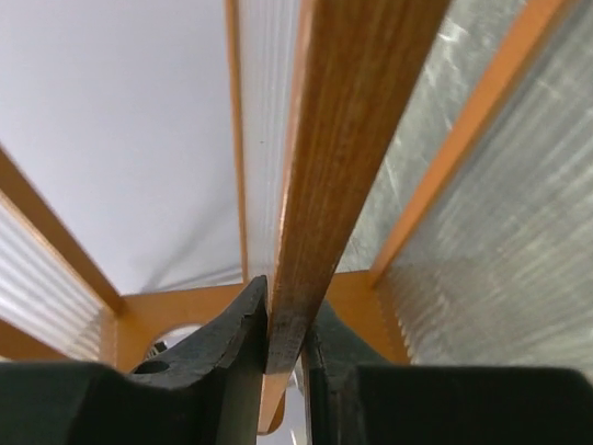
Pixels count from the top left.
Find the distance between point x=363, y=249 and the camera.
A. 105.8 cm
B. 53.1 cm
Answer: B.
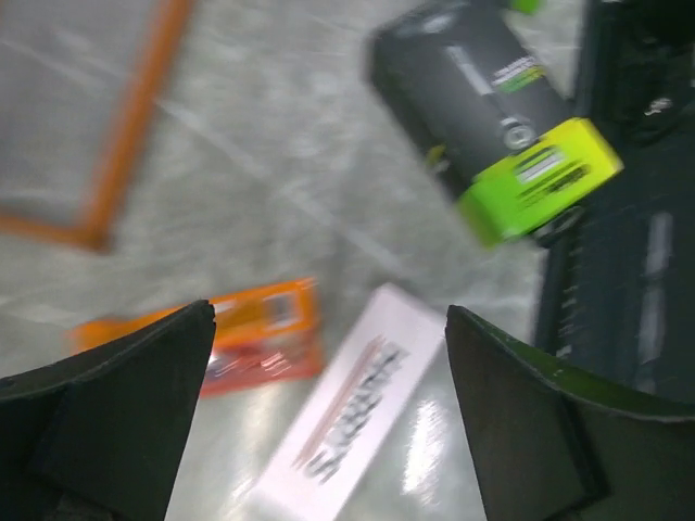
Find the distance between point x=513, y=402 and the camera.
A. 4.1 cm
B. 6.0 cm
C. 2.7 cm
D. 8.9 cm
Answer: D.
